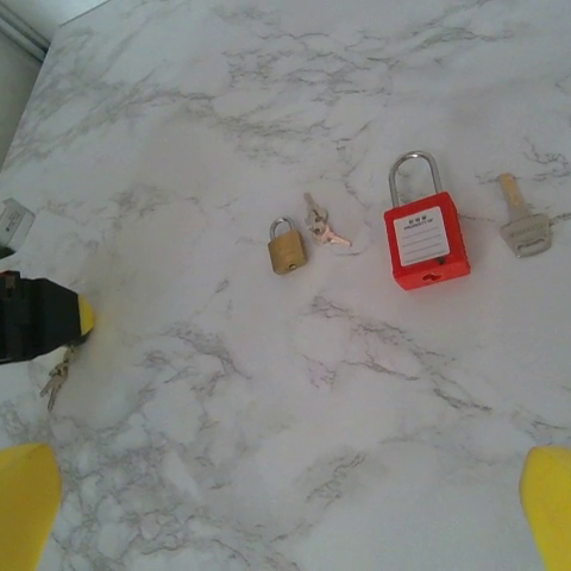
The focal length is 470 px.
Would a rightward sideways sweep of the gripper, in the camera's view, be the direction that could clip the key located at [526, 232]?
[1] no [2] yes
2
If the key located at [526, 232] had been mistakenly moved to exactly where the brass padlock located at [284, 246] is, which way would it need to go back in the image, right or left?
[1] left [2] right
2
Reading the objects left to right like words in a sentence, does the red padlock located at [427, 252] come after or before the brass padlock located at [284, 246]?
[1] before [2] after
2
